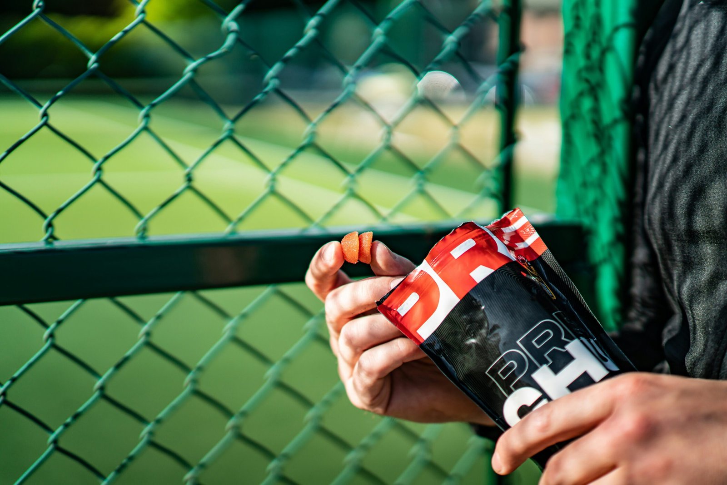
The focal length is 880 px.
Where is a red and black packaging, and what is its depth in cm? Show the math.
Position in the image: (502, 320)
Edge pixels: (426, 259), (585, 385)
Size in the image = sqrt((585 - 426)**2 + (385 - 259)**2) = 203 px
Real size ~ 10.5 cm
Distance = focal length * real size / size in the image = 880 * 10.5 / 203 = 45.5 cm
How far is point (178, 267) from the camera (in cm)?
59.0
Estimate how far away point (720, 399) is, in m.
0.410
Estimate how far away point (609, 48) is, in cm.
63.5
